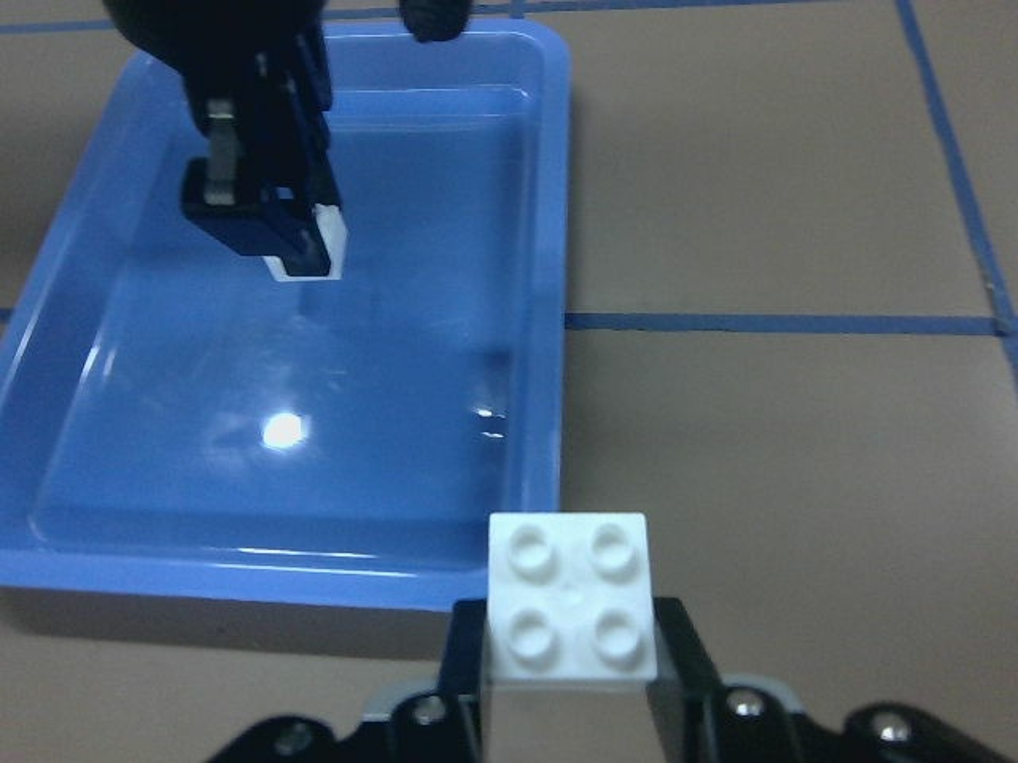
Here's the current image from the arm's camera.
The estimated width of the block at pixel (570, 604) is 3.2 centimetres.
